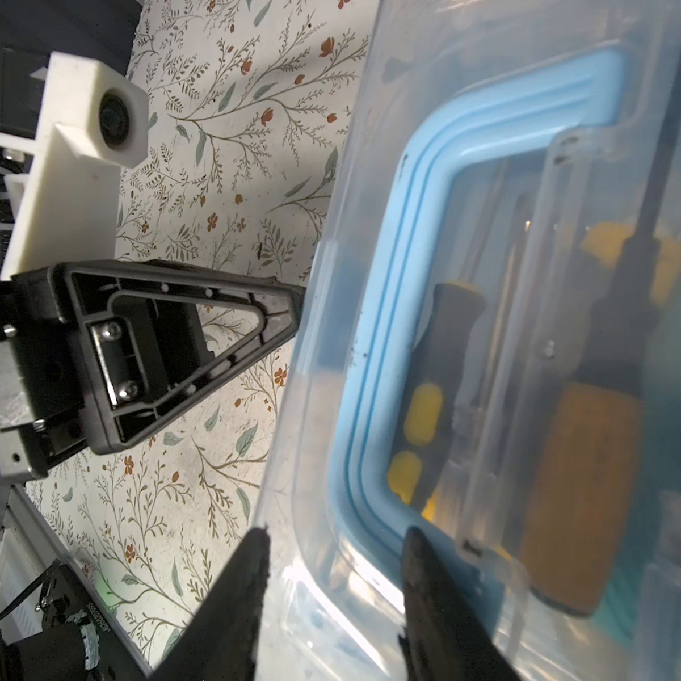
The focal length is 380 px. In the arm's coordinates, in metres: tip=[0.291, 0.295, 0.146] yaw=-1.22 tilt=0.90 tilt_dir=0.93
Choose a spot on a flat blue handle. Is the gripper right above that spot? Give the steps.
Flat blue handle: at (399, 294)
Where the gripper would land: (355, 539)
Error right in the image: about 0.016 m
Error up in the image: about 0.062 m
Image right, in the arm's axes = (cos(yaw), sin(yaw)) = (cos(-1.22), sin(-1.22)) = (0.344, -0.939)
Image up, in the arm's axes = (-sin(yaw), cos(yaw)) = (0.939, 0.344)
Move = error right * image right + error up * image up = 0.016 * (0.344, -0.939) + 0.062 * (0.939, 0.344) = (0.064, 0.006) m
Goal = tip + move = (0.291, 0.295) + (0.064, 0.006) = (0.355, 0.301) m
Distance to move = sqrt(0.064^2 + 0.006^2) = 0.064 m
Lined up (within 0.02 m)? 0.064 >= 0.02, so no
